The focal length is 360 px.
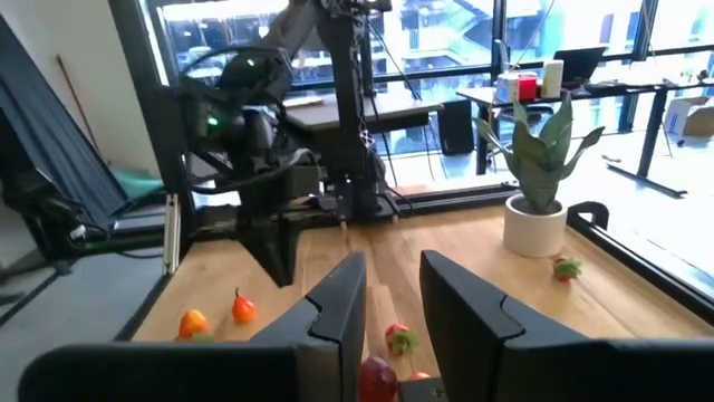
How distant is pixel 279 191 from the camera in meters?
0.389

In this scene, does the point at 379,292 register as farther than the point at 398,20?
No

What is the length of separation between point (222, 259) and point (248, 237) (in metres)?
0.297

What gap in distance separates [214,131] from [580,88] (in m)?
2.622

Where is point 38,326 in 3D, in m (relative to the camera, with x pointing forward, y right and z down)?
(1.841, -1.682, 0.651)

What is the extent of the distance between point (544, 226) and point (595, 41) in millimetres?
4022

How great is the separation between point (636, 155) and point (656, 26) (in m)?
1.453

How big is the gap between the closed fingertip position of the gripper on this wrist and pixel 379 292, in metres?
0.442

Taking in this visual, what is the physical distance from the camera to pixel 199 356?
0.112ft

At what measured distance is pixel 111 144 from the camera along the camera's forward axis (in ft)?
10.431

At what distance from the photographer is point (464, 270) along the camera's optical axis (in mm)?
90

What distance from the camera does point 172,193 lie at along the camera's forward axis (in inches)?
26.88

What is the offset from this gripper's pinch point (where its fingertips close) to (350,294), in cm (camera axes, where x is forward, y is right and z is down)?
(-3.4, -1.3, 0.1)

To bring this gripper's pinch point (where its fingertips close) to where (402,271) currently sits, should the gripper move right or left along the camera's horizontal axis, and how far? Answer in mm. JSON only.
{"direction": "right", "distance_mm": 51}

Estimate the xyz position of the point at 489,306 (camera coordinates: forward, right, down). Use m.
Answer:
(0.069, 0.024, 0.020)

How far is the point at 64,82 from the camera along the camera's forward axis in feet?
9.685

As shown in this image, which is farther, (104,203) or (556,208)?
(104,203)

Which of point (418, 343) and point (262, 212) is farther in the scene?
point (418, 343)

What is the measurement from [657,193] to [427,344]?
3095 millimetres

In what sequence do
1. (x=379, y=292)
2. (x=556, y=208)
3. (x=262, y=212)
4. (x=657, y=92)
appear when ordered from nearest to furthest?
(x=262, y=212)
(x=379, y=292)
(x=556, y=208)
(x=657, y=92)

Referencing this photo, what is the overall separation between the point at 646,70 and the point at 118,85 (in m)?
4.173

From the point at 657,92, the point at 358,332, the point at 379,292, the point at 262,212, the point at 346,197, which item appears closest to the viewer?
the point at 358,332

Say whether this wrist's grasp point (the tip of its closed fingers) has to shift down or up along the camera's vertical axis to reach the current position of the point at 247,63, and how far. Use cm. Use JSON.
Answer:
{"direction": "up", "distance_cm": 17.6}

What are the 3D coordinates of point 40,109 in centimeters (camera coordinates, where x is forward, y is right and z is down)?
(243.7, -221.2, -61.8)

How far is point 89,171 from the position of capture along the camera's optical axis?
9.195 ft

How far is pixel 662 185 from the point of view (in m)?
2.750

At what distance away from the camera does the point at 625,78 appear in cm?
243.7
